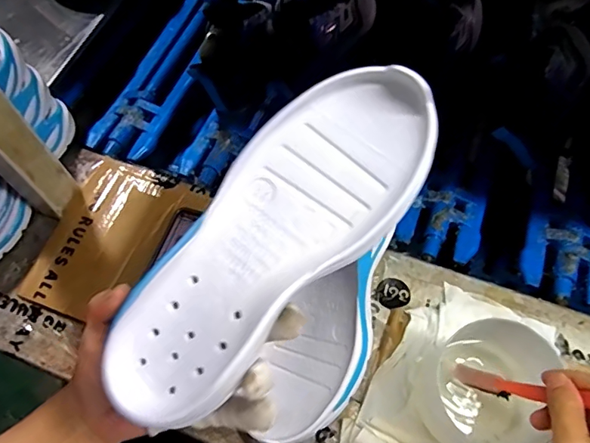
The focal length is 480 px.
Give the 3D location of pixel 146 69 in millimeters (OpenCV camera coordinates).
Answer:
(-219, -224, 707)

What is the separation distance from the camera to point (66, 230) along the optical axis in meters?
0.516

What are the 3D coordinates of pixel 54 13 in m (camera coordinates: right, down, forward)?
(-0.346, -0.299, 0.690)

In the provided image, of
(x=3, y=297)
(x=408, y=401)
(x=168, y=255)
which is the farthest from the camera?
(x=3, y=297)

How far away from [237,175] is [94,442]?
0.204 m

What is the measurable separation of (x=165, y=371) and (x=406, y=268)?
0.294 metres

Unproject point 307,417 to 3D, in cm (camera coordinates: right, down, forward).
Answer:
(1.0, 14.9, 36.1)

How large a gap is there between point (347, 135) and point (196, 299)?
0.421 ft

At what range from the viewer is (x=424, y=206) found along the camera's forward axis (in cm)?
56.1

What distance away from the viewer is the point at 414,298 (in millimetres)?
477

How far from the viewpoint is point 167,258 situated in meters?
0.264

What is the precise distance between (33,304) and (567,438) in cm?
47.2

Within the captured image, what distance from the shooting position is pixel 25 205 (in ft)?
1.710

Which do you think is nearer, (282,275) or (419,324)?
(282,275)

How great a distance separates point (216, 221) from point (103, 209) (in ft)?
0.995

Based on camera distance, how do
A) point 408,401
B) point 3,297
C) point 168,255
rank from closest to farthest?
point 168,255 → point 408,401 → point 3,297

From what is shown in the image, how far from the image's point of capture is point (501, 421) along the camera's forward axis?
1.311 feet

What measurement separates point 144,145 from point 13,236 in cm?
19.9

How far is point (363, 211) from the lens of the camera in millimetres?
269

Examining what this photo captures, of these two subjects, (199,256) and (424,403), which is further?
(424,403)

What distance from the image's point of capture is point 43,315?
481mm

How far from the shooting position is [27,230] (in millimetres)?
525
